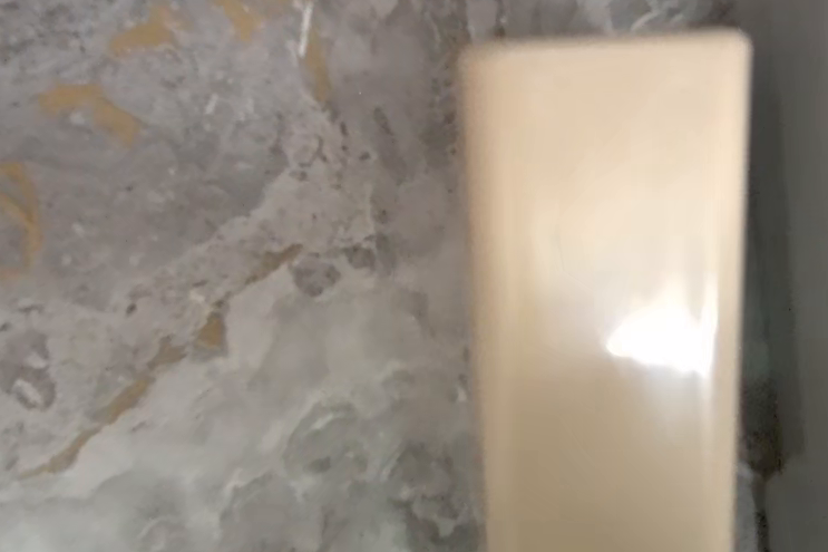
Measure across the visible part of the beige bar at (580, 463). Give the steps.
True span ~ 2.4 cm
Edge pixels: (483, 463), (734, 463)
Apparent span = 734 - 483 = 251 px
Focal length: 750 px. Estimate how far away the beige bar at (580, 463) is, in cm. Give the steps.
Distance = focal length * true span / apparent span = 750 * 2.4 / 251 = 7.2 cm
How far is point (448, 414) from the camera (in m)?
0.107
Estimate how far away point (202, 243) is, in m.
0.099
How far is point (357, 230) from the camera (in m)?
0.101
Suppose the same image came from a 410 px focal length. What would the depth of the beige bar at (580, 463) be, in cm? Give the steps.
Distance = focal length * true span / apparent span = 410 * 2.4 / 251 = 3.9 cm
